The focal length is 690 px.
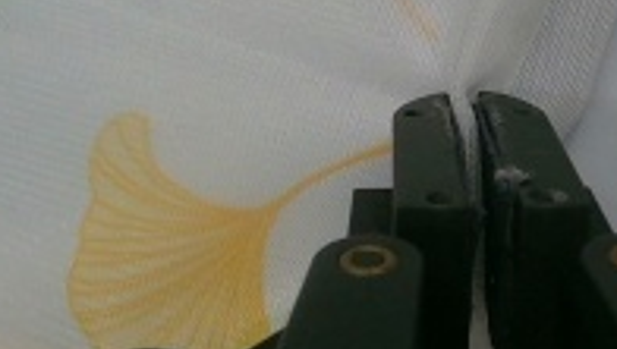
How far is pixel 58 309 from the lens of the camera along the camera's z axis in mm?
145

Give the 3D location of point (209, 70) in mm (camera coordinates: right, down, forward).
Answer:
(-21, -23, 155)

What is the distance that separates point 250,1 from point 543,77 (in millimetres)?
71

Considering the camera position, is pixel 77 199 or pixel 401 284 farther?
pixel 77 199

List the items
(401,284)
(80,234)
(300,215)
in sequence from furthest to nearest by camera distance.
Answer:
(80,234) > (300,215) > (401,284)

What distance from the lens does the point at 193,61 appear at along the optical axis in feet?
0.514

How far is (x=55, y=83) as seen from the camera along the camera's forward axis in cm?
16.3

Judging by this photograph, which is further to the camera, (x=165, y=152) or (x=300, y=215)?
(x=165, y=152)

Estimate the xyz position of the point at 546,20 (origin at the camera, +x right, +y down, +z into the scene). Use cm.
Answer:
(4.3, -2.8, 11.8)

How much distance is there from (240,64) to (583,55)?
0.240ft

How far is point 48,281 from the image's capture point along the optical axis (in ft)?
0.486

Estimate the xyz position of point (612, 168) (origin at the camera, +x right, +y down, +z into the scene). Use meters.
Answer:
(0.052, -0.001, 0.112)

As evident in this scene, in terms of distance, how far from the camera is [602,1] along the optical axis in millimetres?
120

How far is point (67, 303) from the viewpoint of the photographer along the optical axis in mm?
145

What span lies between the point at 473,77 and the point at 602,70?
0.025m

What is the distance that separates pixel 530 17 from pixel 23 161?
0.365 feet

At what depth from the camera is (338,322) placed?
64mm

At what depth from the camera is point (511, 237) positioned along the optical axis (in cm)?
7.6

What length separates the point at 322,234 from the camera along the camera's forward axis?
4.84 inches

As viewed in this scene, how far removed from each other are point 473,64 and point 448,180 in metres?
0.043

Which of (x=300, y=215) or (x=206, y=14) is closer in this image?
(x=300, y=215)

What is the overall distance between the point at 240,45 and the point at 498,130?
0.080 m

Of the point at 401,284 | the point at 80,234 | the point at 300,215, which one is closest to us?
the point at 401,284
